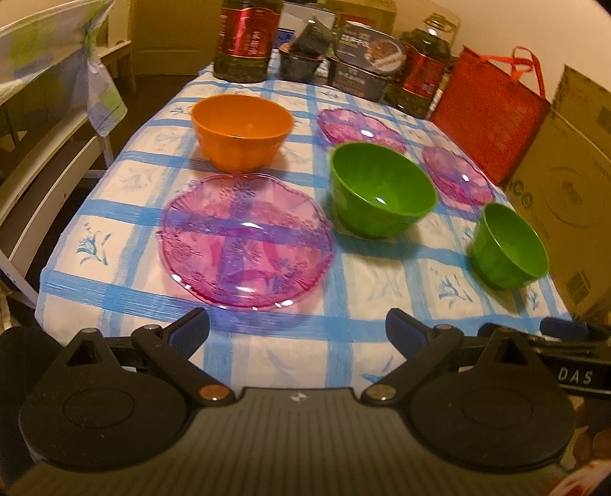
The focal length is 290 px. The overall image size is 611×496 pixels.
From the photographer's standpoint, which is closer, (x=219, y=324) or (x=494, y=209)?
(x=219, y=324)

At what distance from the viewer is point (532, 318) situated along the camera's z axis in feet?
1.090

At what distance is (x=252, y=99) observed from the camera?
1.357ft

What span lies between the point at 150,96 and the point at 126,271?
1.720 meters

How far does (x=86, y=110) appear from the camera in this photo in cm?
67.5

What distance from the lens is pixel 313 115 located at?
22.75 inches

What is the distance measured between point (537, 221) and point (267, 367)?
0.644 m

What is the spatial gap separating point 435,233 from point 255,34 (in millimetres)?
605

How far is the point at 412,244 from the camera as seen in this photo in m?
0.375

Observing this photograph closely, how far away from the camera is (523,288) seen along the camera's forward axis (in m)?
0.374

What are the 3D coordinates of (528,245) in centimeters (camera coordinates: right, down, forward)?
(38.6, 0.8, 36.1)

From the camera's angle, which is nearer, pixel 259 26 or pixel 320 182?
pixel 320 182

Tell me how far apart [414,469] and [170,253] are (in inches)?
10.30

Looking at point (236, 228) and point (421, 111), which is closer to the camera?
point (236, 228)

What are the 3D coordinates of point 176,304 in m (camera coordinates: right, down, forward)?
(-0.117, 0.060, 0.252)

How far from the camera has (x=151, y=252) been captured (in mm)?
281

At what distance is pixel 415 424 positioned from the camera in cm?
4.6

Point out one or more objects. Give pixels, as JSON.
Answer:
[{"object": "chair", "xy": [46, 160]}, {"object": "orange bowl", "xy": [243, 130]}]
